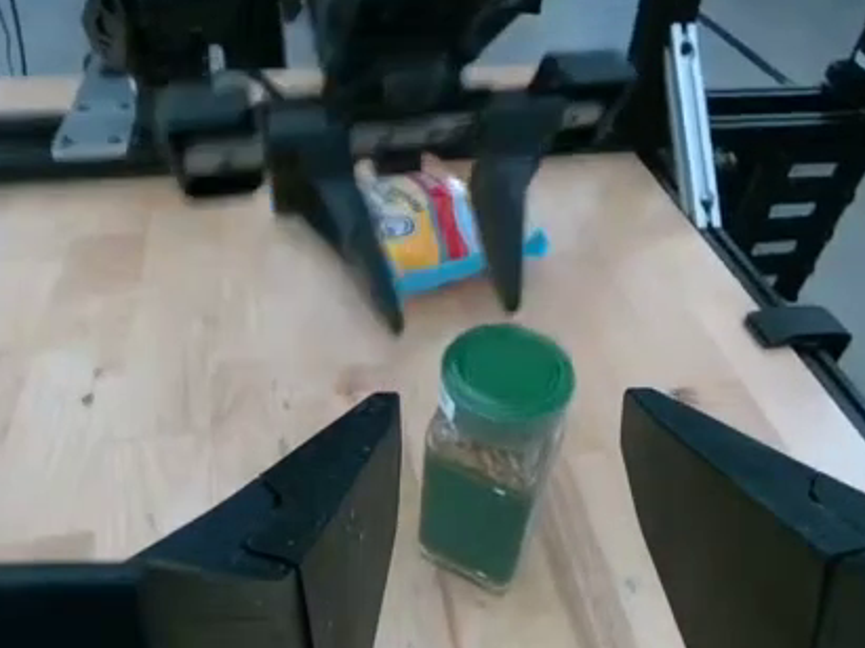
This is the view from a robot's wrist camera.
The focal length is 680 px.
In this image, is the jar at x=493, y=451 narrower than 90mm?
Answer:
yep
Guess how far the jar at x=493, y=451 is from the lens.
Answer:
8.8in, roughly.
